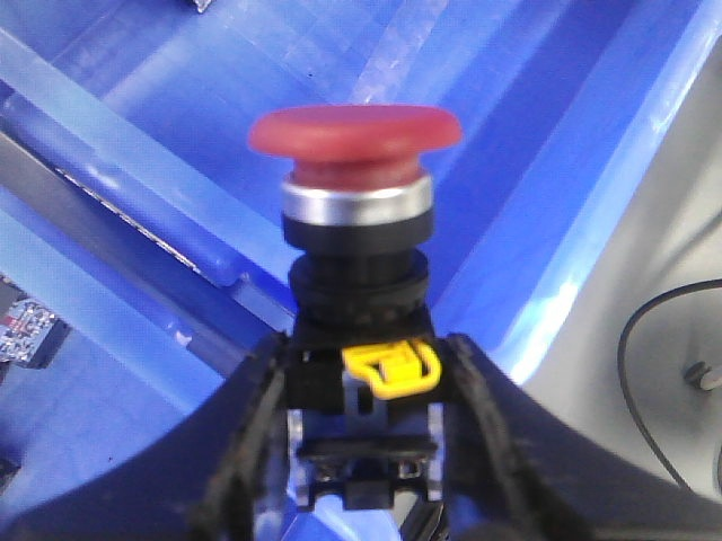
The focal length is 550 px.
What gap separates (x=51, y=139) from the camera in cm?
21.8

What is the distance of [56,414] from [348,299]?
0.933ft

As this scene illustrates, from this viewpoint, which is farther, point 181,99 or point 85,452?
point 181,99

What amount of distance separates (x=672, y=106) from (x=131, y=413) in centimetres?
32.1

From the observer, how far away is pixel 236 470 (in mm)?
67

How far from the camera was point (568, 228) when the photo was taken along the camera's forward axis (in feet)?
0.74

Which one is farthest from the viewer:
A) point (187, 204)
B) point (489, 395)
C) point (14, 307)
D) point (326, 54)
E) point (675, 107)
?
point (326, 54)

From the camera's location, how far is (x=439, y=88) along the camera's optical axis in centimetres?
43.4

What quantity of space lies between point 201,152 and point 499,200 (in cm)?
21.5

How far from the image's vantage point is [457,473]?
0.299 feet

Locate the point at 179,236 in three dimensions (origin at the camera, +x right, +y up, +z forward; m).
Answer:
(-0.071, 0.005, 0.218)

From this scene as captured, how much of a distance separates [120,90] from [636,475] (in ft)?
1.31

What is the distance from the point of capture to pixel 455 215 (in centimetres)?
40.1

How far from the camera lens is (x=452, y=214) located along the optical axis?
401 millimetres

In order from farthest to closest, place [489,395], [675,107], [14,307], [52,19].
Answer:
[52,19]
[14,307]
[675,107]
[489,395]

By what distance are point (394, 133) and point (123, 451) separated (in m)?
0.29

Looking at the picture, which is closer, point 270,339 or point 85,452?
point 270,339

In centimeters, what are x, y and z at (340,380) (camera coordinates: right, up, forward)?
(-0.4, -2.5, 10.3)

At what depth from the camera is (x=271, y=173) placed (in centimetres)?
39.0

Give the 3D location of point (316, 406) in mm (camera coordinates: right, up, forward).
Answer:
(-8, -29, 103)

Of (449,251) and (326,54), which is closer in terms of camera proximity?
(449,251)

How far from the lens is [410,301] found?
0.362ft

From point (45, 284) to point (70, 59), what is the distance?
0.26m
